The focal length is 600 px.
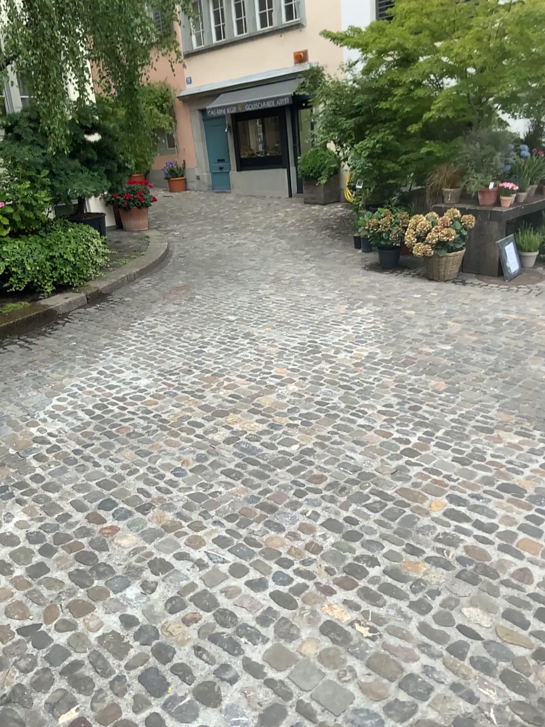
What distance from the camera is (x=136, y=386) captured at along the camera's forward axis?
434cm

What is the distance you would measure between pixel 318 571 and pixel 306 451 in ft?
3.27

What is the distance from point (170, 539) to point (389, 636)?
101 centimetres

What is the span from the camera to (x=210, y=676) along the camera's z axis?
190 centimetres

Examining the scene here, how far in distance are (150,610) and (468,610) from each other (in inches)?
44.5

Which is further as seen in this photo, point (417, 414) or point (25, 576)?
point (417, 414)

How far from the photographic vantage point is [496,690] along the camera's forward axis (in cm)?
181

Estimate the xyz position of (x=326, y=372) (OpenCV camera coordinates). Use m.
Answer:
(0.40, 0.12, 4.41)

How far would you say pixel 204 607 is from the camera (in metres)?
2.19

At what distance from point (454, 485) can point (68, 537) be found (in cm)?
179

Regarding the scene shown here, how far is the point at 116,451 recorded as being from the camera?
3.38m

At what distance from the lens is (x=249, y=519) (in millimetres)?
2703

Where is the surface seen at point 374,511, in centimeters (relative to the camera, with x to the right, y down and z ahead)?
(47, 70, 272)

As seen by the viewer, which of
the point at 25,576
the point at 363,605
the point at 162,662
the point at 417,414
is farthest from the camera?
the point at 417,414

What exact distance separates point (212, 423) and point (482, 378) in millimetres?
1885

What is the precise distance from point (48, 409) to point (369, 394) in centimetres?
213

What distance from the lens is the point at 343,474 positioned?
3.05 metres

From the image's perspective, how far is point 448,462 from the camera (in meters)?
3.09

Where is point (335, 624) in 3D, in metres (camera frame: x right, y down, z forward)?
(0.22, 0.93, 2.08)

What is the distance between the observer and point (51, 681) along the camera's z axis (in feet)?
6.24

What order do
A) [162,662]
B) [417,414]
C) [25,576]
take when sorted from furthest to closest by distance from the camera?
[417,414] → [25,576] → [162,662]

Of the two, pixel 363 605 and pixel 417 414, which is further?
pixel 417 414
